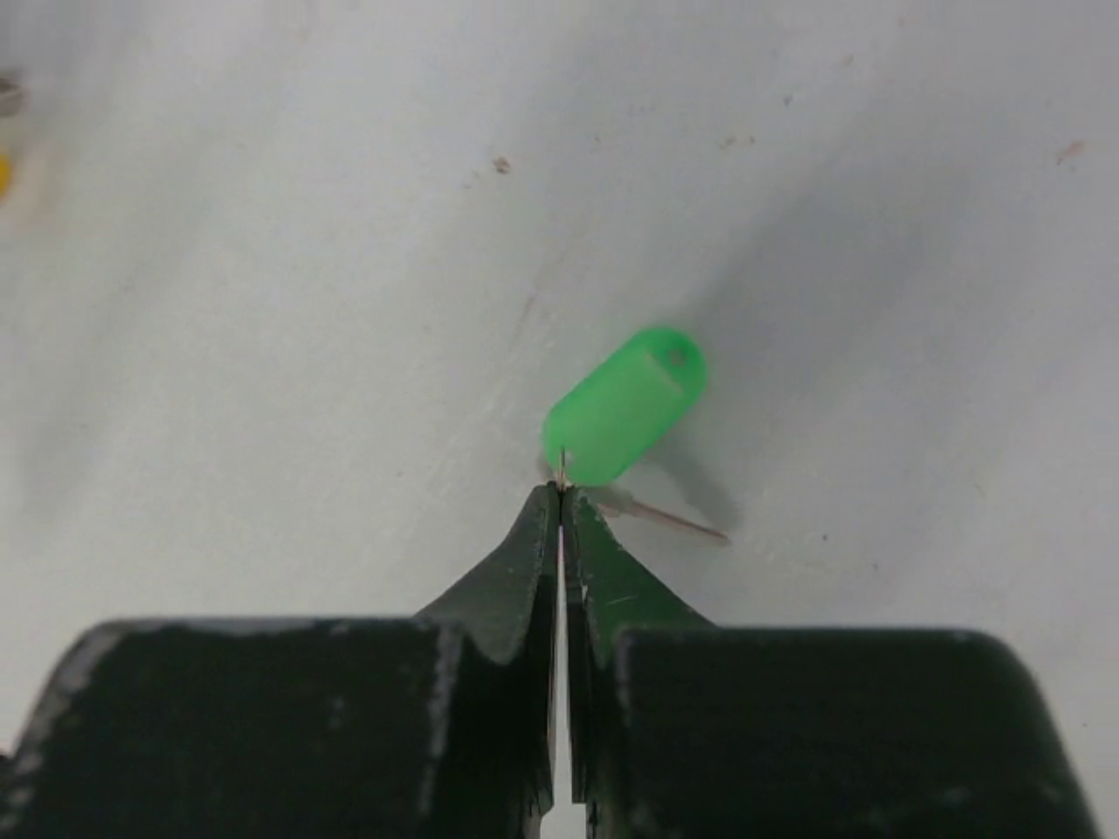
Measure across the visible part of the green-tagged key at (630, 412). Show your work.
Physical size ≈ 2.4 cm
Edges: (592, 372), (657, 441)
Size in pixels = √((657 - 592)² + (441 - 372)²) = 95 px
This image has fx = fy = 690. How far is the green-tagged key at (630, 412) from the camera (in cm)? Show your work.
Depth = focal length · physical size / size in pixels = 690 · 2.4 / 95 = 17.4 cm
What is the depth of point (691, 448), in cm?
17.8
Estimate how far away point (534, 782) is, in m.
0.07
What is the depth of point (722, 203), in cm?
16.9
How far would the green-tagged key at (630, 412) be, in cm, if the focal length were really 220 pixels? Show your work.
Depth = focal length · physical size / size in pixels = 220 · 2.4 / 95 = 5.6 cm
